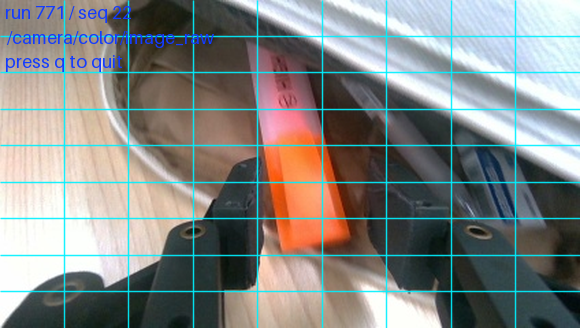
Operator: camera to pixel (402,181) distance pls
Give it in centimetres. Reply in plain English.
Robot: Around 8.2 cm.
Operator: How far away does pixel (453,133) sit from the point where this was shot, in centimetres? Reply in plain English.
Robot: Around 13.6 cm.
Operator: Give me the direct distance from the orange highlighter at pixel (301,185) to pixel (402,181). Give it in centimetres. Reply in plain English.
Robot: roughly 3.2 cm
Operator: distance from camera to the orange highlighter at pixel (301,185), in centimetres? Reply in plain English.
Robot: Looks like 9.9 cm.
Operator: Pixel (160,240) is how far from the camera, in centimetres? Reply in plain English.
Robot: It's about 11.7 cm away.
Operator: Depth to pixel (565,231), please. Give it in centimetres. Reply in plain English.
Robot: It's roughly 11.9 cm from the lens.
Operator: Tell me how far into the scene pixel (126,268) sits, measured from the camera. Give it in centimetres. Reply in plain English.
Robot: It's about 11.2 cm away.
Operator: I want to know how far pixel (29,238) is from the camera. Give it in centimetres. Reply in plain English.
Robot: Roughly 11.5 cm.
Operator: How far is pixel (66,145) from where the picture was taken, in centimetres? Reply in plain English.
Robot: 13.2 cm.
